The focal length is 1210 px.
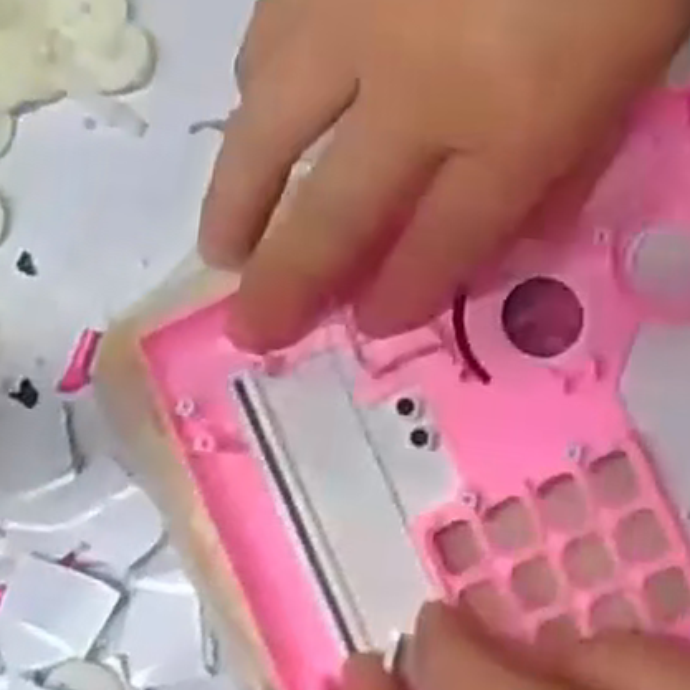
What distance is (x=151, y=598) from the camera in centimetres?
34.9

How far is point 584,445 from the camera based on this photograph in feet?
1.020

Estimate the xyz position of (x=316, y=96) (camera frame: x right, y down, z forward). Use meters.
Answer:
(-0.006, -0.054, 0.258)

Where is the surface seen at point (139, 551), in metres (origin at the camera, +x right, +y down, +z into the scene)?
(-0.058, 0.057, 0.348)

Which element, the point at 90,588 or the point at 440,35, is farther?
the point at 90,588

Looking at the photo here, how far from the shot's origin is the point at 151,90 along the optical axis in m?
0.363

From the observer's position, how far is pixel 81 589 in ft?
1.146

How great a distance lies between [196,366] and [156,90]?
3.79 inches

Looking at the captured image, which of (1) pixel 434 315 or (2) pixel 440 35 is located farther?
(1) pixel 434 315

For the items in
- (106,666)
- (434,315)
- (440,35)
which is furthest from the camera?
(106,666)

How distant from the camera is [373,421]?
1.043 feet

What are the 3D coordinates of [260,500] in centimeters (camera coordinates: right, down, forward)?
(-2.2, 4.0, 32.3)

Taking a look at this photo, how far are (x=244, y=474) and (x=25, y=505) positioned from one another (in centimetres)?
7.3

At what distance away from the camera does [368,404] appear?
1.041ft

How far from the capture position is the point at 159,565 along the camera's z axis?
34.8cm

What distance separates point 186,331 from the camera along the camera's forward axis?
0.313m

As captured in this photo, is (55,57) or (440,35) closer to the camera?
(440,35)

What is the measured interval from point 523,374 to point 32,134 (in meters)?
0.165

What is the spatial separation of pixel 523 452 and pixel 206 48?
0.513ft

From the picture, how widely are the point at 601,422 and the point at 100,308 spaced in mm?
149

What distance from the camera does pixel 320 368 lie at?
0.319 metres

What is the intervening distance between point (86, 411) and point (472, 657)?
13.7 cm

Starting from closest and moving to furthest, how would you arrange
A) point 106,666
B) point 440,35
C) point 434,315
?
point 440,35 → point 434,315 → point 106,666
